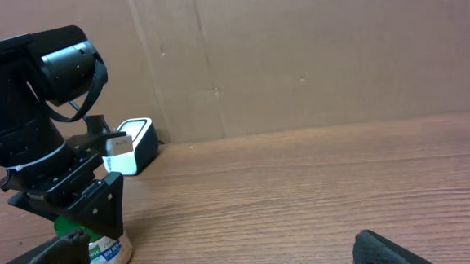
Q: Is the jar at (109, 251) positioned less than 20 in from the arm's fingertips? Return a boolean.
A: true
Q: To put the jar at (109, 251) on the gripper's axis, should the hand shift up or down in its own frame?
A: down
